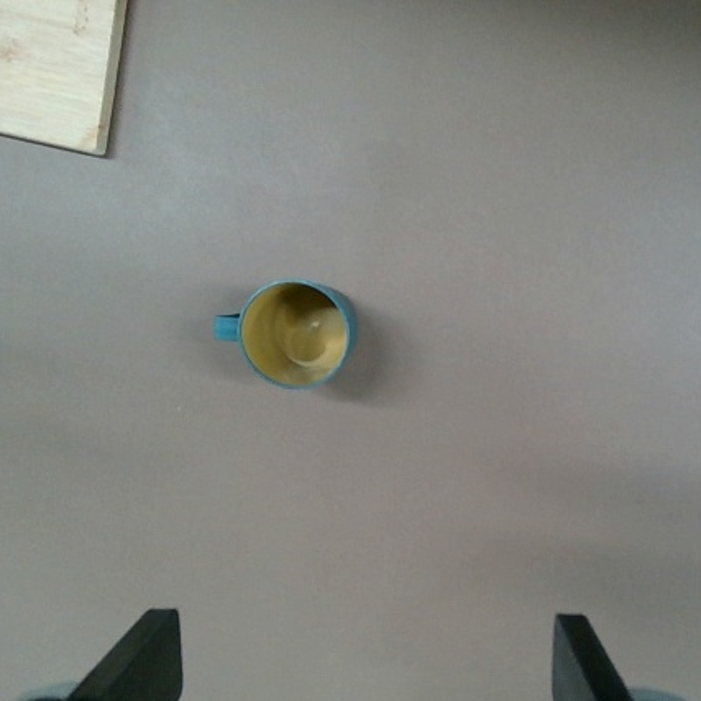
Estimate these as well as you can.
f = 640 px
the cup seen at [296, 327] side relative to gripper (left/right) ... Left
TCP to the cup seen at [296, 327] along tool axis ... 40.6 centimeters
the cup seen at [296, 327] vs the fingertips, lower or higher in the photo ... Higher
